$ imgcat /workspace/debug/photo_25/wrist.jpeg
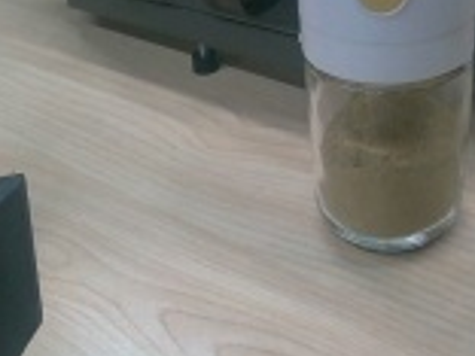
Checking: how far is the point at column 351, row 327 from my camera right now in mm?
235 millimetres.
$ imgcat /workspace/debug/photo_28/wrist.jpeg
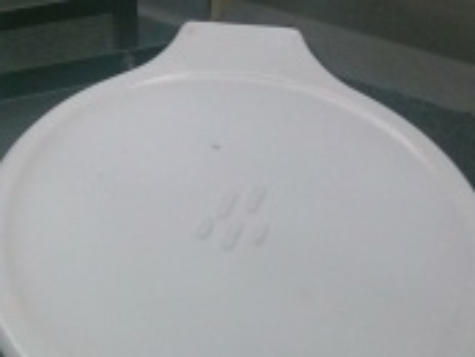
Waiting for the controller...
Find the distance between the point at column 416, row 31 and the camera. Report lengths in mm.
1863 millimetres.
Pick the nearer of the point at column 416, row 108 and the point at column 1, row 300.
The point at column 1, row 300.
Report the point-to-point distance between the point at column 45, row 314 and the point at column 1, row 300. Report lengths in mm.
6 millimetres.
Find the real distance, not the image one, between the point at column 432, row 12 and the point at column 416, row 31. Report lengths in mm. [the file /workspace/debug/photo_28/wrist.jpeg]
128 millimetres.
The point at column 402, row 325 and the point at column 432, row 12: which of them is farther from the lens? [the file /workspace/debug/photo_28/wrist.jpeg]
The point at column 432, row 12.
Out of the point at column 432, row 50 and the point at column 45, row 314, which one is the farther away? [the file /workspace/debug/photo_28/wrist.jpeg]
The point at column 432, row 50.
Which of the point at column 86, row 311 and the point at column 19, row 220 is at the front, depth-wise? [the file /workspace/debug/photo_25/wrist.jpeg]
The point at column 19, row 220.
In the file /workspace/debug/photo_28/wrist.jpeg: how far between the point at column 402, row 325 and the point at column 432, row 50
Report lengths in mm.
1860 millimetres.
